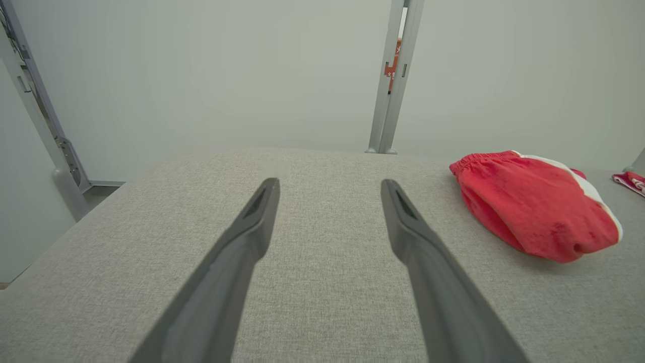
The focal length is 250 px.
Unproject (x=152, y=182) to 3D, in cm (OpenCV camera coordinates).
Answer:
(-25.7, 1.2, 36.6)

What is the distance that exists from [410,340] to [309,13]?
27.31 inches

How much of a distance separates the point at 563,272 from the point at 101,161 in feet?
3.800

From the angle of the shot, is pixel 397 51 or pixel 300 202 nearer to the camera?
pixel 300 202

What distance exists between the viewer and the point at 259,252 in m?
0.082

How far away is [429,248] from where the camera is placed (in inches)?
2.86

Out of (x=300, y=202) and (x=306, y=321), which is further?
(x=300, y=202)

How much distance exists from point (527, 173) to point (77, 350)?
17.50 inches

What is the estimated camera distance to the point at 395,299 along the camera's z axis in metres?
0.215

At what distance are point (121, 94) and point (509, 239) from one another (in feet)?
3.133

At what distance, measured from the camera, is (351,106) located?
2.417ft

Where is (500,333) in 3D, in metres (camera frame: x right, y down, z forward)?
(0.038, 0.035, 0.051)

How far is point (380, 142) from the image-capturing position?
31.59 inches

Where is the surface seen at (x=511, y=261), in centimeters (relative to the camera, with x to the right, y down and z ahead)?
(19.8, 9.2, 25.3)

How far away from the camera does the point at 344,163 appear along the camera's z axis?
1.393 ft

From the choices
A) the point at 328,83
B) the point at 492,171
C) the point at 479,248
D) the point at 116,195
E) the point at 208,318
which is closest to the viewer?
the point at 208,318

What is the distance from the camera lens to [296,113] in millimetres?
745

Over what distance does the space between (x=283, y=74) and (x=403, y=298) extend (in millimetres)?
638

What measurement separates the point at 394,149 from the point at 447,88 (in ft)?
0.769

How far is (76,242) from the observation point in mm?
261

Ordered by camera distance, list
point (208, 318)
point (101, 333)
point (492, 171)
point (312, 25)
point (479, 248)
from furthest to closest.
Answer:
point (312, 25) > point (492, 171) > point (479, 248) > point (101, 333) > point (208, 318)

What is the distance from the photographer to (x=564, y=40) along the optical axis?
0.649 meters

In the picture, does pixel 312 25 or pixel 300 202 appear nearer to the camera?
pixel 300 202
